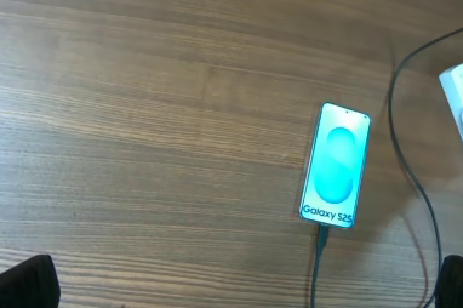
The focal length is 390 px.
Could you tell me how far to the left or right the phone at (335, 165) is from the fingers? Reply in plain English.
=> Looks like 10.2 cm right.
What distance is the phone at (335, 165) from the camera at? Reply in plain English.
=> The camera is 48.2 cm from the phone at (335, 165).
